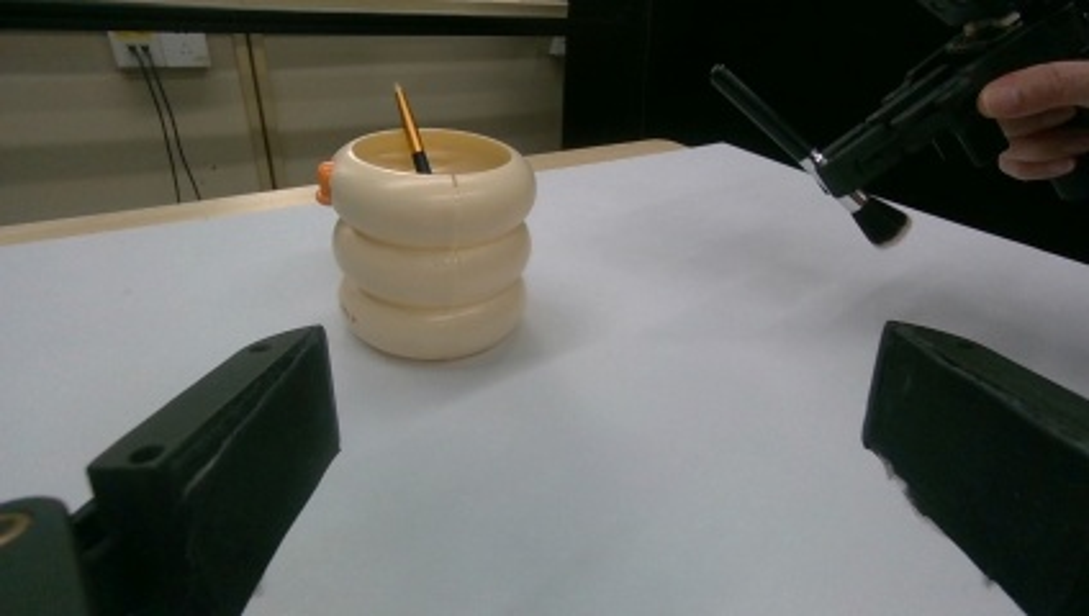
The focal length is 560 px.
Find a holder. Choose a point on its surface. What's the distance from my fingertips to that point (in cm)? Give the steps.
Where the fingertips would meet: pixel (592, 344), depth: about 11.4 cm
Holder: pixel (432, 245), depth: about 25.2 cm
Ahead = object depth - fingertip depth = 25.2 - 11.4 = 13.8 cm
Right of the fingertips: about -6.0 cm
Down from the fingertips: about -3.6 cm
Total distance = sqrt(ahead^2 + right^2 + down^2) = sqrt(13.8^2 + (-6.0)^2 + (-3.6)^2) = 15.5 cm
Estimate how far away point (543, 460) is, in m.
0.242
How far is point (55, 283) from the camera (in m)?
0.325
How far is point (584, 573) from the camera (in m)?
0.198
